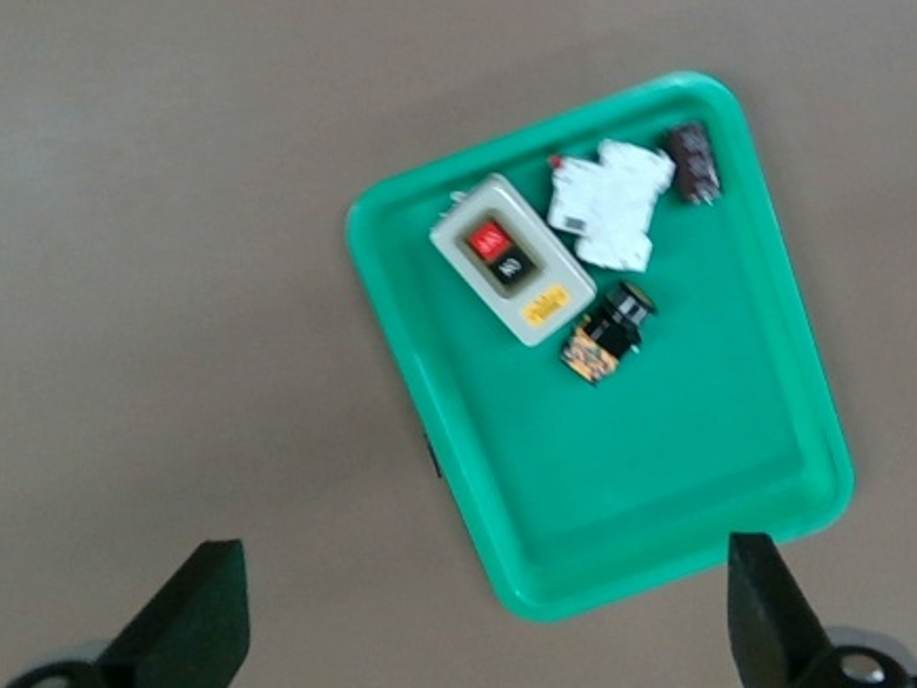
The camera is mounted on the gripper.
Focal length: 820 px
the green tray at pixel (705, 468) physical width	26.5 centimetres.
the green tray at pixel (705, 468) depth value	58.6 centimetres.
